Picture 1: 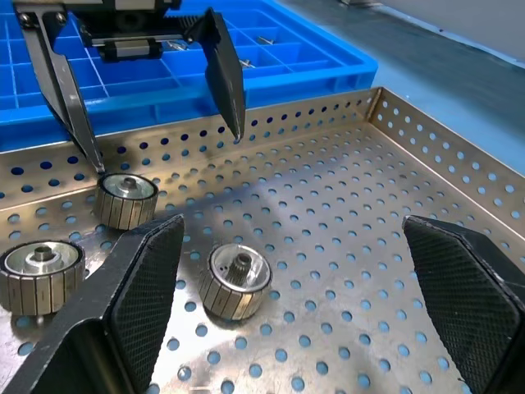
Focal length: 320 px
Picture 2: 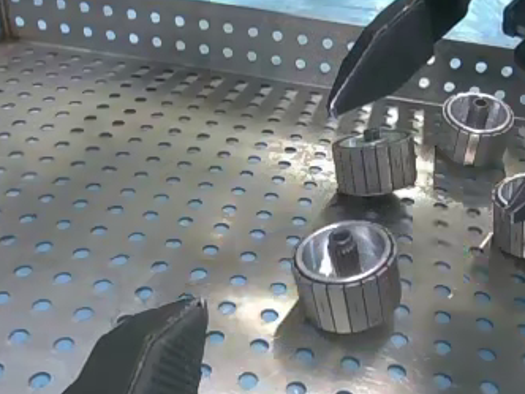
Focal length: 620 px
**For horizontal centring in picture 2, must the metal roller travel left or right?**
left

